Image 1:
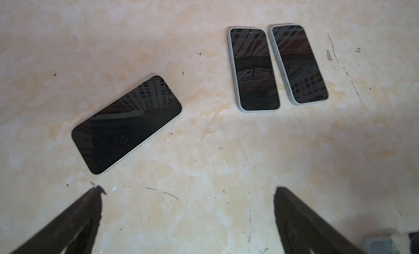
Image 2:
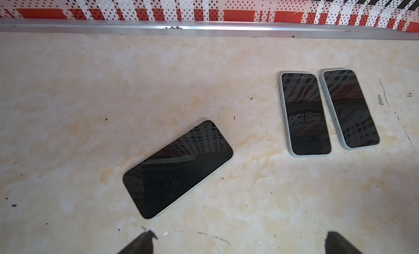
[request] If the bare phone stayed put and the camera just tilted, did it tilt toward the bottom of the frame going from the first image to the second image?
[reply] no
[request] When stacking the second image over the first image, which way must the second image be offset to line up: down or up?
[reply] up
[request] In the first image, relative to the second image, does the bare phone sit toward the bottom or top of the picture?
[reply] top
